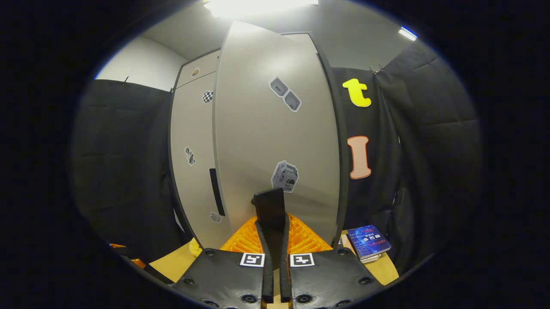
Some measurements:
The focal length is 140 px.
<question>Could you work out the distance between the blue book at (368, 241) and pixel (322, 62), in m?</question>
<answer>0.802 meters</answer>
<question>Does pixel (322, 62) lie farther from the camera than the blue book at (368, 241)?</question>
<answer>no</answer>
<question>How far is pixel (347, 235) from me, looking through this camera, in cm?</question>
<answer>53.9 centimeters</answer>
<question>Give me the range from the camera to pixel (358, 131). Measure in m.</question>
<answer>0.755 meters</answer>
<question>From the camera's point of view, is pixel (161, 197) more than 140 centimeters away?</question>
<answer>no</answer>
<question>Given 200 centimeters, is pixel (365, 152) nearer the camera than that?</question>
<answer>yes</answer>
